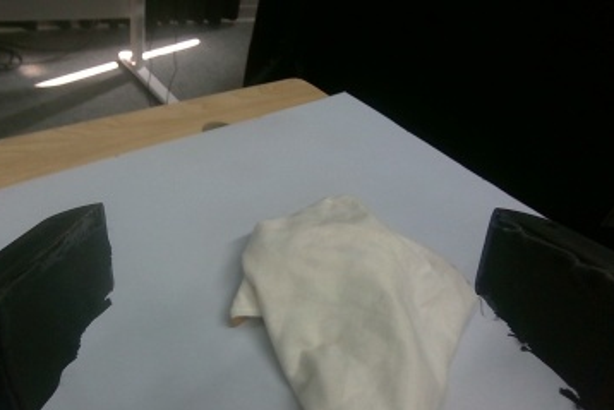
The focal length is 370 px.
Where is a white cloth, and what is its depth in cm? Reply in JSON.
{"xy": [361, 299], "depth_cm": 26.4}
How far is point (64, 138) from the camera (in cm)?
41.2
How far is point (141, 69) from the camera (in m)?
1.75
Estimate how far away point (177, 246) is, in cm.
31.4
